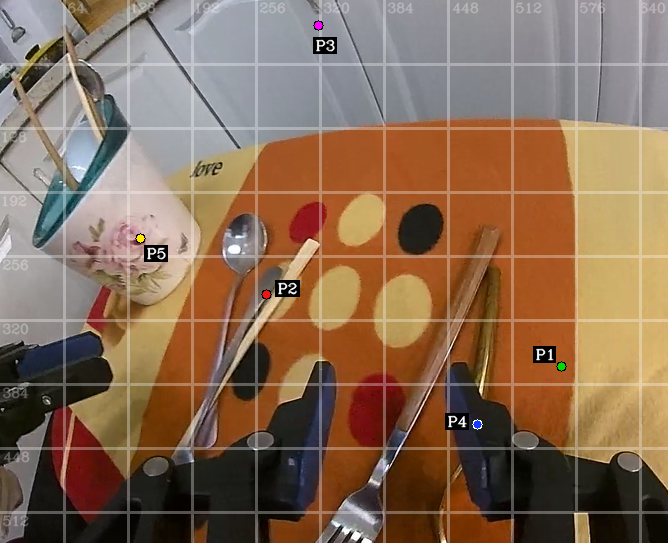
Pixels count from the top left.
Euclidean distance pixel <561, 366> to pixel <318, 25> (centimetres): 68
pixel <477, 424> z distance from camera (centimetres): 8
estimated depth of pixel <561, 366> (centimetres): 13
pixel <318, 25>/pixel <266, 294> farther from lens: pixel <318, 25>
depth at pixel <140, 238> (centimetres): 23
